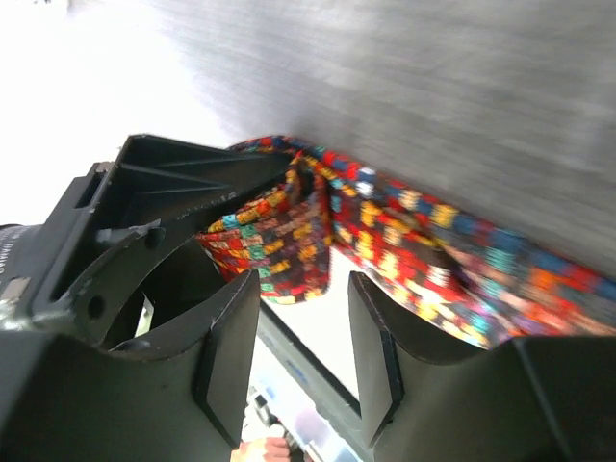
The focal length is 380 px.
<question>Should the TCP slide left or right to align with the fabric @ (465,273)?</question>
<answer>right</answer>
